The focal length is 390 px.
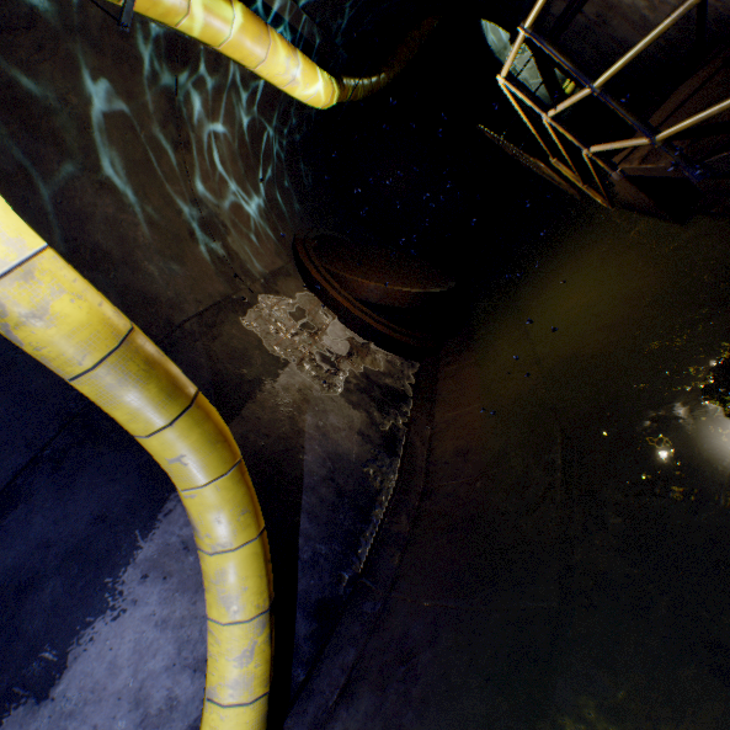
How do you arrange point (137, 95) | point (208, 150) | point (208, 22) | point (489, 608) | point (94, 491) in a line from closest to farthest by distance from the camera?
1. point (489, 608)
2. point (94, 491)
3. point (208, 22)
4. point (137, 95)
5. point (208, 150)

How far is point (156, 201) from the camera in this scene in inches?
146

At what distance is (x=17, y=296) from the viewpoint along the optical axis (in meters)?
1.60

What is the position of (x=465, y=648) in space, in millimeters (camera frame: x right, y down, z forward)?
(648, 1828, 2567)

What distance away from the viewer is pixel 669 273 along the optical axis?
11.6ft

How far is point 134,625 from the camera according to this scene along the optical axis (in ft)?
9.00

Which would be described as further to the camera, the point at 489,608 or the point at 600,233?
the point at 600,233

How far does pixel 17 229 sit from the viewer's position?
162 cm

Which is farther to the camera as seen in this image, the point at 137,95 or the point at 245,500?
the point at 137,95

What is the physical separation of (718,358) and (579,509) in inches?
49.8

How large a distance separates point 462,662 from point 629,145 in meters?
3.48

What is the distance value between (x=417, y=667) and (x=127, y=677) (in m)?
2.00

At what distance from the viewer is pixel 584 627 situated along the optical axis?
2202mm

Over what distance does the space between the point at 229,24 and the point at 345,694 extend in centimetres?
527

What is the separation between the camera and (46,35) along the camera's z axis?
8.45 feet

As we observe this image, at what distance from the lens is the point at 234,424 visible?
341 centimetres

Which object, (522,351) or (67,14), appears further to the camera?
(522,351)

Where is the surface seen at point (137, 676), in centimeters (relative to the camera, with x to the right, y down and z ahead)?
(-158, 215, 271)

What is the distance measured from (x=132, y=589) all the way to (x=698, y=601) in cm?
335

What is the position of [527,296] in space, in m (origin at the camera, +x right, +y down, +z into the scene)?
(2.54, -1.09, 6.23)

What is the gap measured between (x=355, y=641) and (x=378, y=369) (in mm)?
3080

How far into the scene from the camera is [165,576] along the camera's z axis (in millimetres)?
2841

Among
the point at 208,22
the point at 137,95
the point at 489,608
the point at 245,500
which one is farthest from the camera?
the point at 137,95
